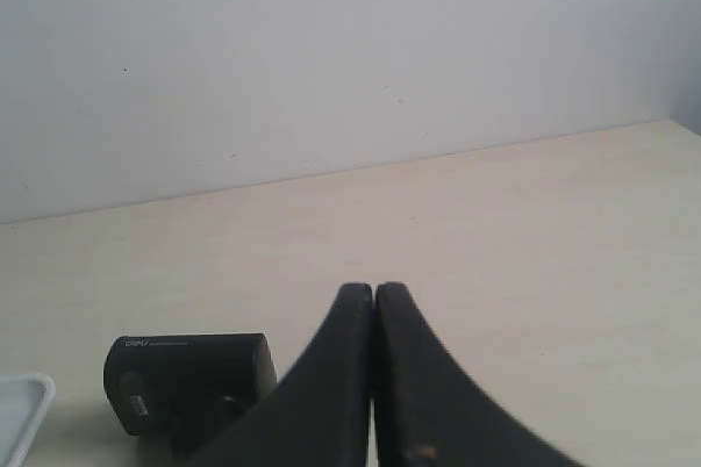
the tray at (20, 409) approach depth from the fingertips - 225 millimetres.
lateral and vertical fingertip move to the tray at (20, 409) - 247 millimetres left, 231 millimetres down.
